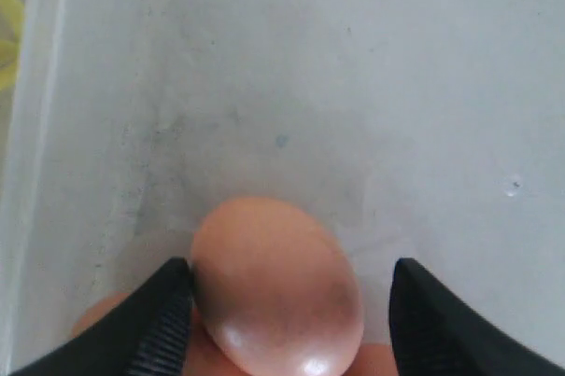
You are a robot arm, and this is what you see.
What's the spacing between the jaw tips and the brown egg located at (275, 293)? 0.011 m
